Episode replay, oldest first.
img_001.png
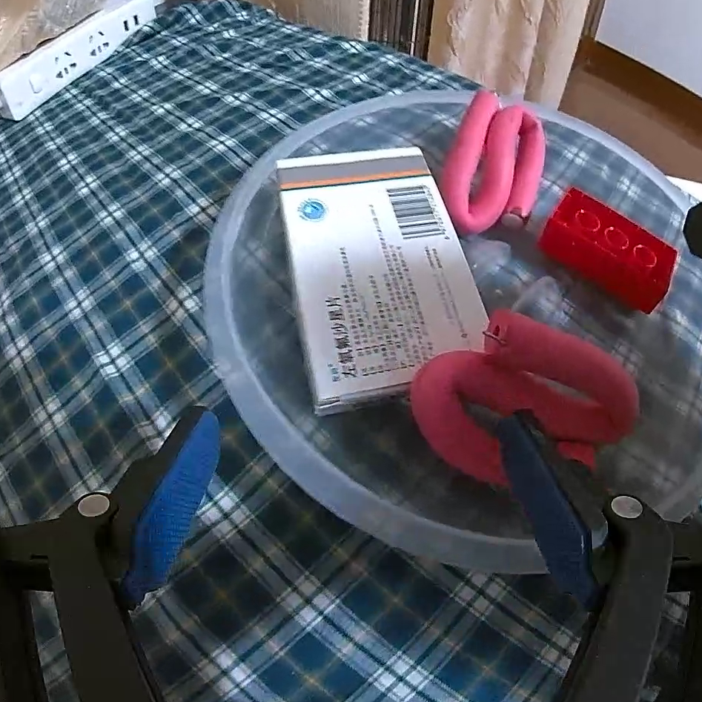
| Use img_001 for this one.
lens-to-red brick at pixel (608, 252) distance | 7 inches |
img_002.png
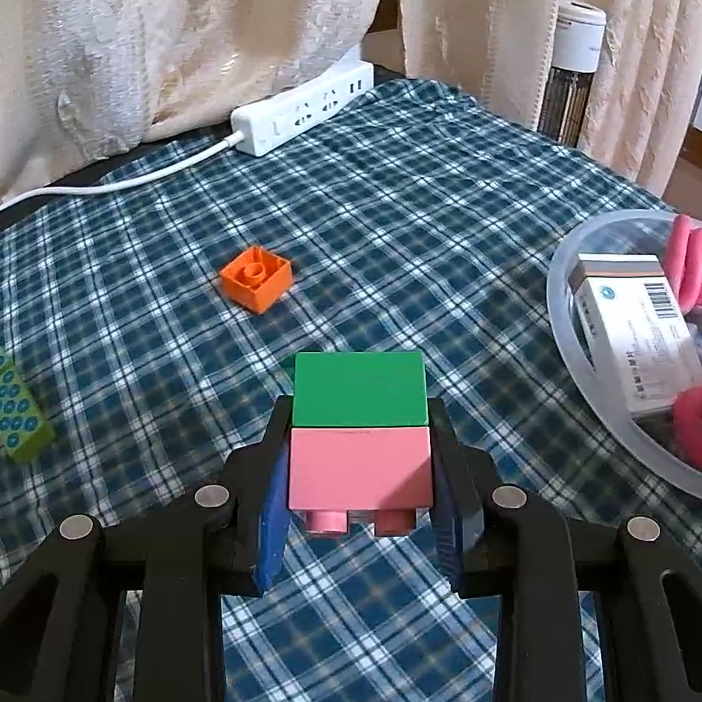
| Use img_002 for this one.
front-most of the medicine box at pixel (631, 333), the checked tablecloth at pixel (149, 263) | The medicine box |
